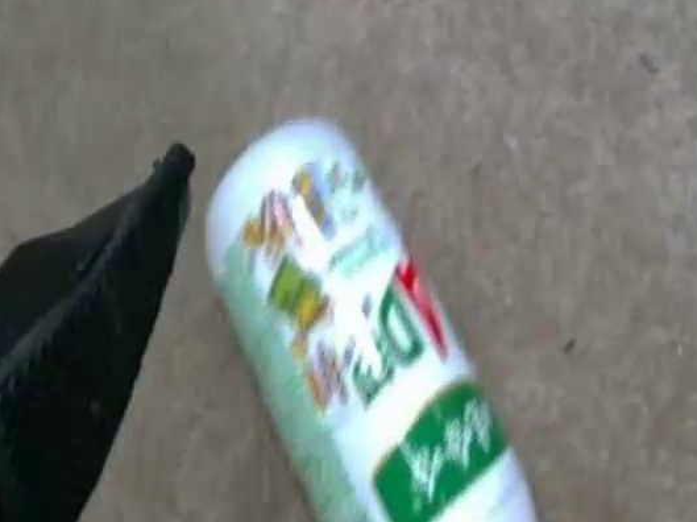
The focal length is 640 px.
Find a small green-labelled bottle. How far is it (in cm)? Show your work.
Pixel: (365, 368)
Edges: (276, 425), (461, 344)
Size in pixels = sqrt((461 - 276)**2 + (425 - 344)**2) = 202 px
Real size ~ 5.1 cm
Depth = focal length * real size / size in pixels = 640 * 5.1 / 202 = 16.2 cm
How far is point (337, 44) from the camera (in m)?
0.24
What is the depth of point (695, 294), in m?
0.23
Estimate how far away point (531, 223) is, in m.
0.23
